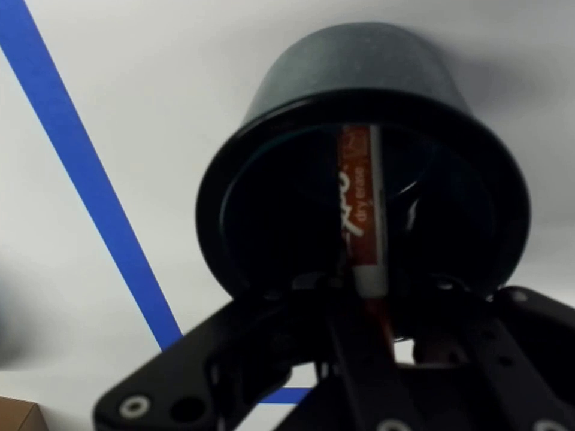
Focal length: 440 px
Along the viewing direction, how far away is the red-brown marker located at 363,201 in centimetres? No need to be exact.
15 cm.
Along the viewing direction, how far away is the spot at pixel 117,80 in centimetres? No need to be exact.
21 cm.
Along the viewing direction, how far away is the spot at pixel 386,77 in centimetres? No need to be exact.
12 cm.
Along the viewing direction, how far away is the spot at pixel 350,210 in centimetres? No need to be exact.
15 cm.
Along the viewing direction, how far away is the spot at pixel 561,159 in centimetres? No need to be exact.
21 cm.
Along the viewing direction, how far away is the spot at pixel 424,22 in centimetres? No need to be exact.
18 cm.
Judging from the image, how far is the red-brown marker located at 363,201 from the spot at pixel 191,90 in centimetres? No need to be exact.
11 cm.
